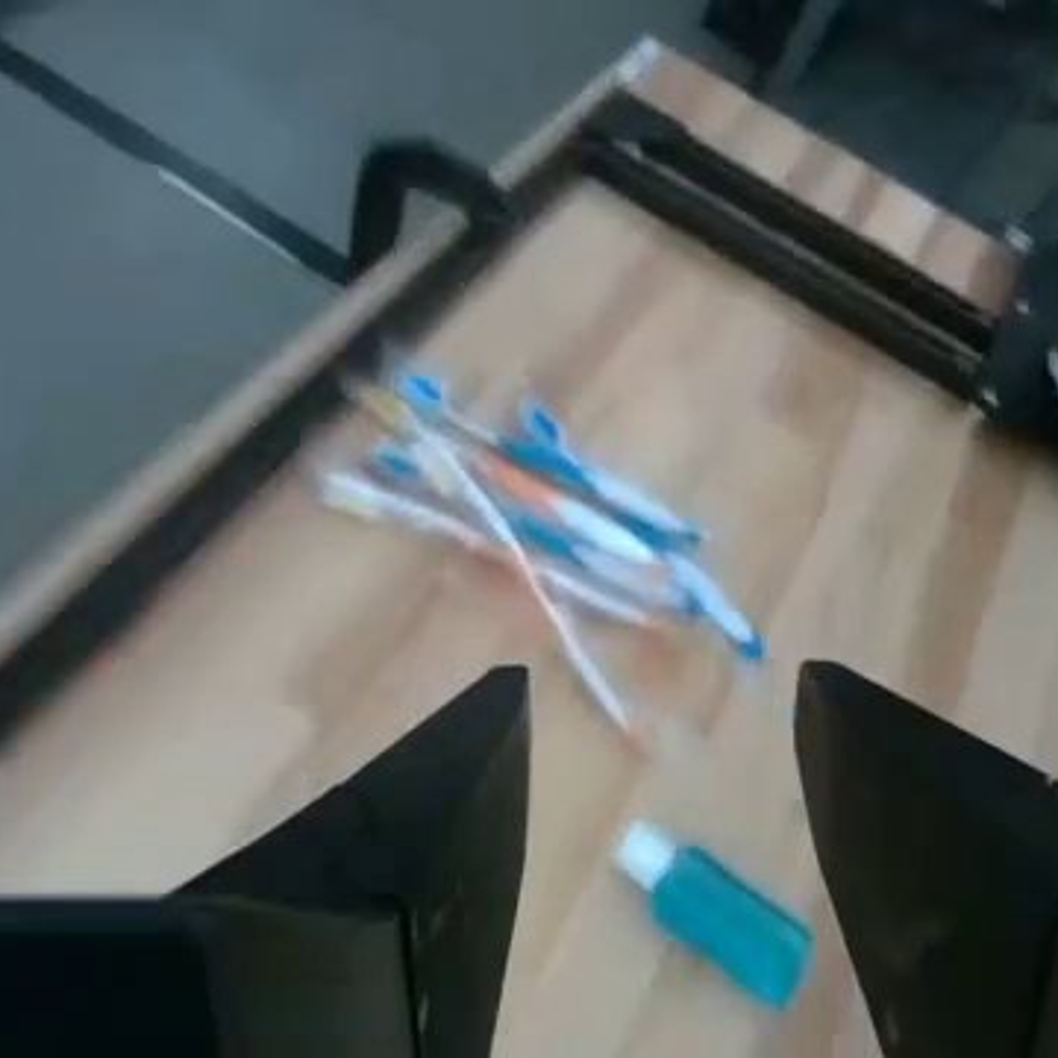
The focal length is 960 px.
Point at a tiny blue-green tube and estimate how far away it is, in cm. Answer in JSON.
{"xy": [715, 912], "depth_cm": 39.2}
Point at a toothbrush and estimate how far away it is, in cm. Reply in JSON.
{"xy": [362, 498], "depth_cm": 46.9}
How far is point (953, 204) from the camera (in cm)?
216.1
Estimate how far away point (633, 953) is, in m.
0.395
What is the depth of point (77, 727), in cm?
38.1
